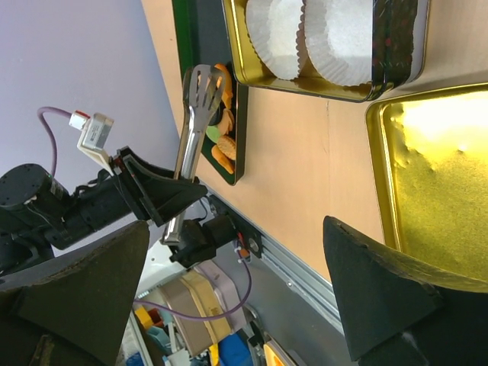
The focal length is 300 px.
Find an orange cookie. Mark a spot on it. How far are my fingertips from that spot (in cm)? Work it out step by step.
Where the fingertips would meet: at (234, 224), depth ≈ 14.9 cm
Orange cookie: at (226, 144), depth ≈ 48.6 cm
Ahead = object depth − fingertip depth = 48.6 − 14.9 = 33.7 cm
Right of the fingertips ≈ -2.6 cm
Down from the fingertips ≈ -8.5 cm
Distance = √(ahead² + right² + down²) = √(33.7² + (-2.6)² + (-8.5)²) = 34.9 cm
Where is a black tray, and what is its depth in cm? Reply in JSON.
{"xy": [202, 40], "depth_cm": 45.8}
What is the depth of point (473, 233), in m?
0.228
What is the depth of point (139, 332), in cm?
230.8
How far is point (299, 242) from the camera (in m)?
0.464
